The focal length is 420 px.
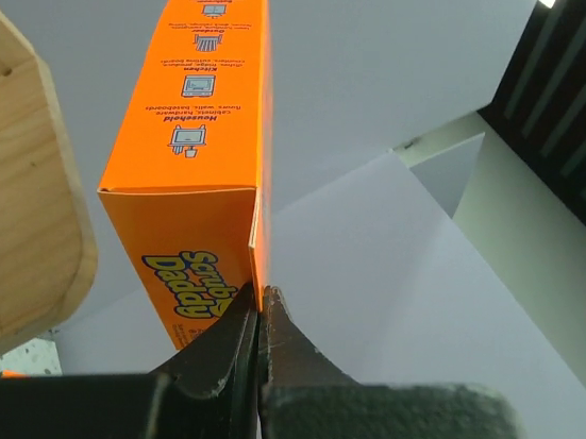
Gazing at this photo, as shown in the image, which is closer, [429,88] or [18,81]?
[18,81]

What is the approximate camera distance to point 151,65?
0.470 ft

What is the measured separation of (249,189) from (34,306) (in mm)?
162

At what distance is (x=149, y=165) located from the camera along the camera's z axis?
110 mm

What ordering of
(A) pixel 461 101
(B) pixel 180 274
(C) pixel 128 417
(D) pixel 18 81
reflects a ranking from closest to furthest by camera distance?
(C) pixel 128 417
(B) pixel 180 274
(D) pixel 18 81
(A) pixel 461 101

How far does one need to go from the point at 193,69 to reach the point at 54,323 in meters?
0.153

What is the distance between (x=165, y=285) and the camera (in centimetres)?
13.5

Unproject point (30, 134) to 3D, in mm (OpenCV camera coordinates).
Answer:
(-164, -53, 253)

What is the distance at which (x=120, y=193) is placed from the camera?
10.4 centimetres

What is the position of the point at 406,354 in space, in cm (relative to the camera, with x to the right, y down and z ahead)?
(22.3, 26.5, 81.2)

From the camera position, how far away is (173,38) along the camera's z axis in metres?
0.155

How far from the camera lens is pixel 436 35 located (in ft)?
2.436

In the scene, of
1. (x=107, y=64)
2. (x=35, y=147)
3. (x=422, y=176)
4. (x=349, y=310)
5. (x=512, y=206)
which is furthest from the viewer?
(x=512, y=206)

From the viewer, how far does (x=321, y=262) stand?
36.38 inches

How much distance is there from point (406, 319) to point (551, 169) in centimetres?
199.9

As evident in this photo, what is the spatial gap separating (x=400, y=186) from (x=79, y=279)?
842 mm

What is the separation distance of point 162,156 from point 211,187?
0.75 inches

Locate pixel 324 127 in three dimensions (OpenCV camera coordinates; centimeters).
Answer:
(6.2, -18.0, 81.1)

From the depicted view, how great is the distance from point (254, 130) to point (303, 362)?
0.069m

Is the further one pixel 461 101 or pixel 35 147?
pixel 461 101

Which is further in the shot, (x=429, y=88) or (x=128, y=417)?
(x=429, y=88)

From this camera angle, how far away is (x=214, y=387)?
0.065 meters

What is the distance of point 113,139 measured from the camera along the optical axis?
0.584 meters
